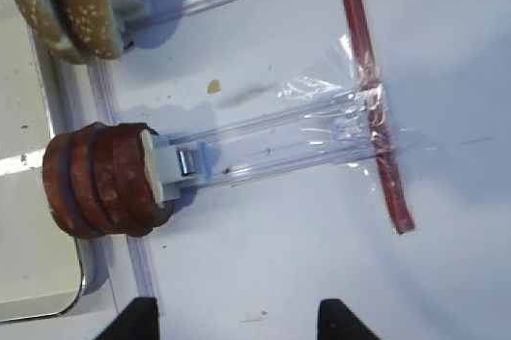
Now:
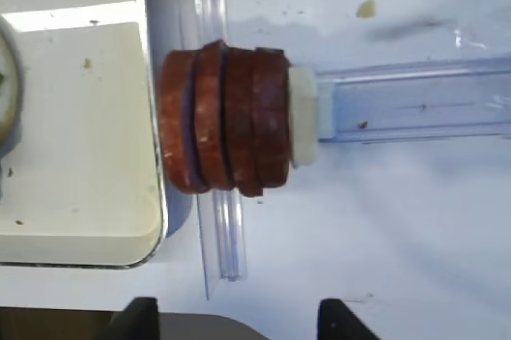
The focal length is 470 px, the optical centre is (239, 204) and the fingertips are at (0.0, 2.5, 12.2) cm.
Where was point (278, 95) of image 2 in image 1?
[133, 153]
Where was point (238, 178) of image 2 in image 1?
[116, 220]
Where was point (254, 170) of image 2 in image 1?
[126, 212]
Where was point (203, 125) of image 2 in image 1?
[77, 182]
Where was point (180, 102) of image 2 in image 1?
[56, 167]
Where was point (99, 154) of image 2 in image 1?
[38, 228]
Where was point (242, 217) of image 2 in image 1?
[154, 263]
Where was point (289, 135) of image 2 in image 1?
[147, 183]
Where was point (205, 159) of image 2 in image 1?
[85, 209]
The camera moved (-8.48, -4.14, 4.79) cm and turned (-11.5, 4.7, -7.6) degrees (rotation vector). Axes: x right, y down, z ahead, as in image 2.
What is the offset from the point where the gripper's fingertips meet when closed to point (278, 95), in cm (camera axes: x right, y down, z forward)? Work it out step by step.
In image 1: (133, 153)
Lens distortion: small
With the camera's turn undone = (133, 153) rotated by (11.5, -4.7, 7.6) degrees = (100, 34)
Shift in x = 100 − 278 = -178 px
Pixels from centre = 100 − 239 = -139 px
Depth = (focal length × move right − pixels from centre × move ahead) / shift = (470 × (-8.48) − (-139) × 4.79) / (-178) = (-3985.6 − (-665.81)) / (-178) = -3319.79 / (-178) = 18.7 cm
Right of the camera = (x − centre x) × depth / focal length = (278 − 239) × 18.7 / 470 = 1.6 cm
Down from the camera = (y − centre y) × depth / focal length = (95 − 204) × 18.7 / 470 = -4.3 cm
Offset = (right, down, depth) − fingertips = (1.6, -4.3, 18.7) − (0.0, 2.5, 12.2) = (1.6, -6.8, 6.5) cm
Is that point where the fingertips would close? no
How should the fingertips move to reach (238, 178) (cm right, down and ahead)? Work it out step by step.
In image 1: (116, 220)
Lens distortion: small
With the camera's turn undone = (116, 220) rotated by (11.5, -4.7, 7.6) degrees = (77, 104)
Shift in x = 77 − 238 = -161 px
Pixels from centre = 77 − 239 = -162 px
Depth = (focal length × move right − pixels from centre × move ahead) / shift = (470 × (-8.48) − (-162) × 4.79) / (-161) = (-3985.6 − (-775.98)) / (-161) = -3209.62 / (-161) = 19.9 cm
Right of the camera = (x − centre x) × depth / focal length = (238 − 239) × 19.9 / 470 = 0.0 cm
Down from the camera = (y − centre y) × depth / focal length = (178 − 204) × 19.9 / 470 = -1.1 cm
Offset = (right, down, depth) − fingertips = (0.0, -1.1, 19.9) − (0.0, 2.5, 12.2) = (0.0, -3.6, 7.7) cm
Is that point where the fingertips would close? no
